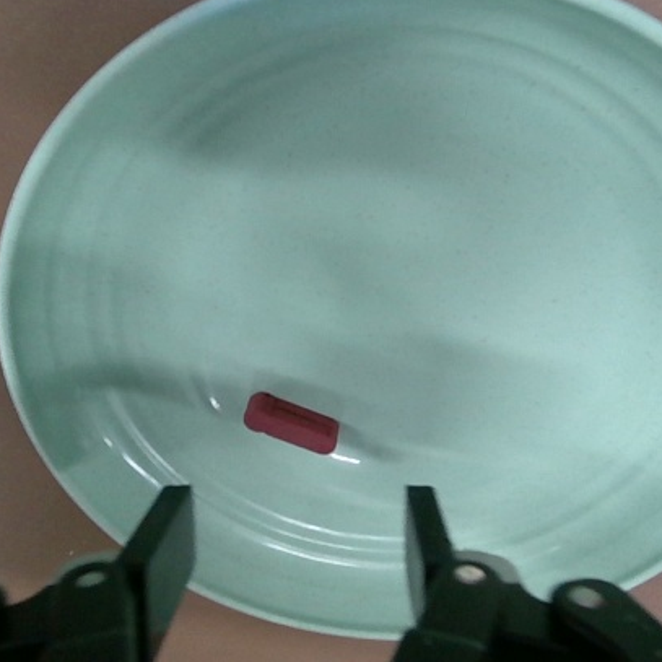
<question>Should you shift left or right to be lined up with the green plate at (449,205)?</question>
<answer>right</answer>
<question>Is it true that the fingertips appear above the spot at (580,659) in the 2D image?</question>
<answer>yes</answer>
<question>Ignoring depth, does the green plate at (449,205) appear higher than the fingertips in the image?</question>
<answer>yes</answer>
